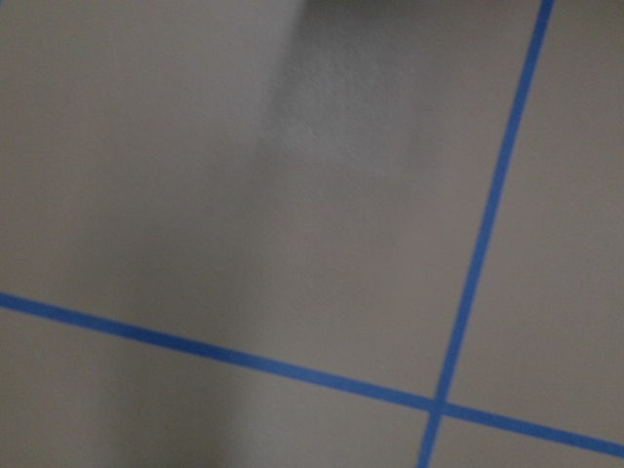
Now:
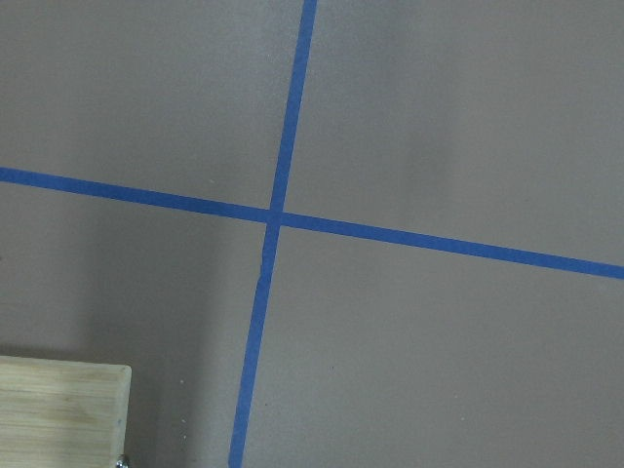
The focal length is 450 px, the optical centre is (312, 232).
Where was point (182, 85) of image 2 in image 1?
[362, 269]
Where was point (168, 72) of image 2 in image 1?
[349, 256]
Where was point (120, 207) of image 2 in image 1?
[291, 387]
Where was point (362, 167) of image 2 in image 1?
[525, 362]
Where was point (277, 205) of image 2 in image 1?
[442, 395]
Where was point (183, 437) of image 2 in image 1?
out of view
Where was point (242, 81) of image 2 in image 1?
[418, 269]
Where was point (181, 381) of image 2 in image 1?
out of view
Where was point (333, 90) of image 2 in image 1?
[504, 284]
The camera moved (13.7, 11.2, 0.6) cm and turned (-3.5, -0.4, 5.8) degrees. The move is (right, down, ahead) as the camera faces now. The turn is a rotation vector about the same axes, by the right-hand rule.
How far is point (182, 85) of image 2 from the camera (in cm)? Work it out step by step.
Match in image 1: (362, 269)
Lens distortion: small
With the camera's turn undone = (362, 269) rotated by (3.5, 0.4, -5.8) degrees = (367, 236)
Parallax in x = 367 - 182 = 185 px
Pixels from centre = 367 - 312 = 55 px
Depth = (focal length · move right - pixels from centre · move ahead) / parallax = (450 · 13.7 - 55 · 0.6) / 185 = (6165 - 33) / 185 = 6132 / 185 = 33.1 cm
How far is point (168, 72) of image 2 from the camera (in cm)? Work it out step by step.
Match in image 1: (349, 256)
Lens distortion: small
With the camera's turn undone = (349, 256) rotated by (3.5, 0.4, -5.8) degrees = (353, 225)
Parallax in x = 353 - 168 = 185 px
Pixels from centre = 353 - 312 = 41 px
Depth = (focal length · move right - pixels from centre · move ahead) / parallax = (450 · 13.7 - 41 · 0.6) / 185 = (6165 - 24.6) / 185 = 6140.4 / 185 = 33.2 cm
